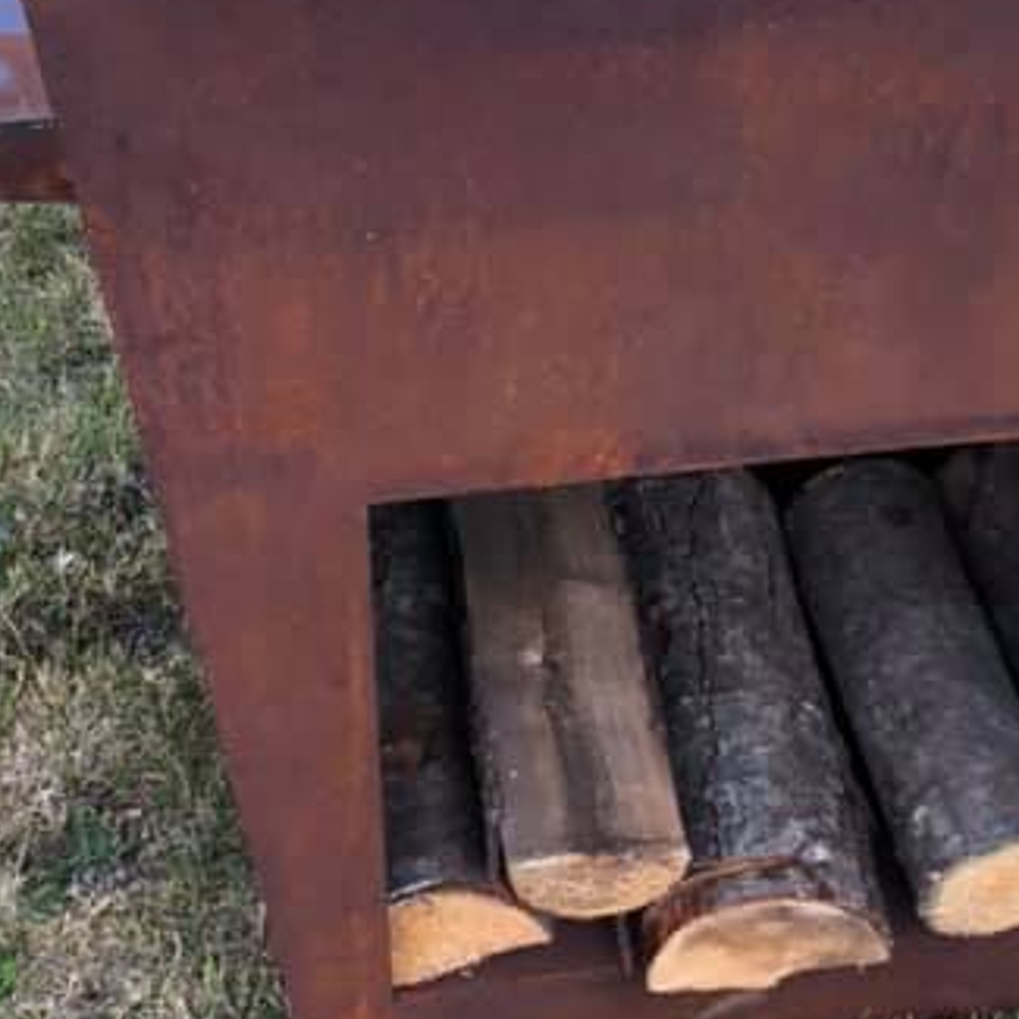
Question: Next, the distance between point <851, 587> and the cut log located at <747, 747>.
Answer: 13 cm

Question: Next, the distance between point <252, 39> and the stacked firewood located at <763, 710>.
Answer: 53 cm

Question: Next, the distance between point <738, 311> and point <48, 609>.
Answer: 68 cm

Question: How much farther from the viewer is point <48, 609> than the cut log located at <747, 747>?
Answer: 28 cm

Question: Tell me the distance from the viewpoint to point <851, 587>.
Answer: 145 cm

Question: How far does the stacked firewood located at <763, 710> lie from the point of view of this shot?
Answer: 136 cm

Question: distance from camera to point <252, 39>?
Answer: 96 cm

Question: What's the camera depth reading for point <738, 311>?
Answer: 107 cm

